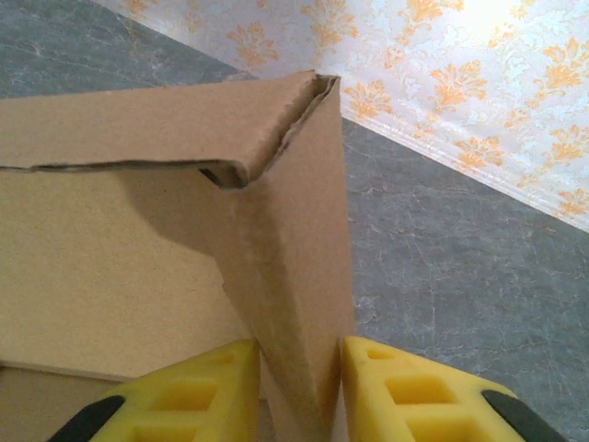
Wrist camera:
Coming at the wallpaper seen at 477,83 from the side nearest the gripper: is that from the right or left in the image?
Left

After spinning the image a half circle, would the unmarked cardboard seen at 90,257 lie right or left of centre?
Right

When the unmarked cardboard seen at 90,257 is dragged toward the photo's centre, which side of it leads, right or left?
Right

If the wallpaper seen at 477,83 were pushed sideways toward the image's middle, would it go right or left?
Left

